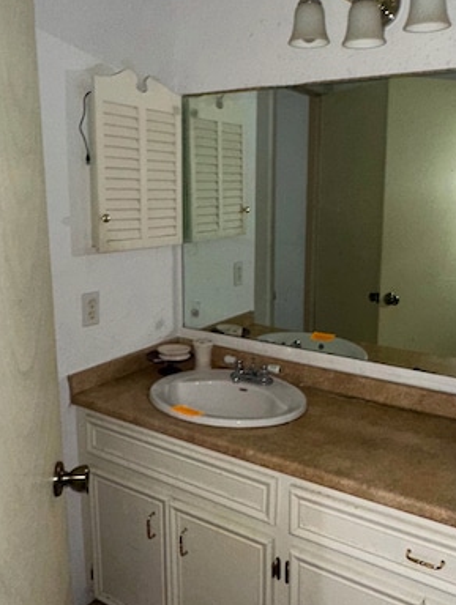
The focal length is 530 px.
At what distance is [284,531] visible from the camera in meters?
1.37

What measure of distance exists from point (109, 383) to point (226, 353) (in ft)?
1.38

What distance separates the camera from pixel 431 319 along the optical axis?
1568 millimetres

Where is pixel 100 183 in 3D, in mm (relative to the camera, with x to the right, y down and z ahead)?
(-386, -371, 1635)

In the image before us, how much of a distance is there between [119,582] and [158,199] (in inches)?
49.9

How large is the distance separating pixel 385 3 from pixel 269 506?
1.42 metres

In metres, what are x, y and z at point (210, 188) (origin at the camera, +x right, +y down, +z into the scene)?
(-0.06, -0.43, 1.95)

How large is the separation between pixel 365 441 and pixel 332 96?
3.45 ft

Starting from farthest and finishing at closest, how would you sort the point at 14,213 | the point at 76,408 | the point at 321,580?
the point at 76,408
the point at 321,580
the point at 14,213

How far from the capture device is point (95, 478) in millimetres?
1772

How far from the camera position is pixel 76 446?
179cm

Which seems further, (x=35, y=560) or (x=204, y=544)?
(x=204, y=544)

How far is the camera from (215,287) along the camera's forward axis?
6.67 ft

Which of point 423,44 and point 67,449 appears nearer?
point 423,44

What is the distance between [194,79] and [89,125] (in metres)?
0.47

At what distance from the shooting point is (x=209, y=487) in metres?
1.49

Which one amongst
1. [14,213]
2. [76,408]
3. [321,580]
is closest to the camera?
[14,213]

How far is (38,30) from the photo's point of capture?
146cm

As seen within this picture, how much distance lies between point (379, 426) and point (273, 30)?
1.28 meters

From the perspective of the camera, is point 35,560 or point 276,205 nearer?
point 35,560

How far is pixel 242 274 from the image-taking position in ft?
6.48

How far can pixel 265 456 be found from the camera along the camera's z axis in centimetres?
133

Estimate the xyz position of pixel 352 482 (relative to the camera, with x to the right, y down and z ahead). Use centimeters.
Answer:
(29, 40, 121)
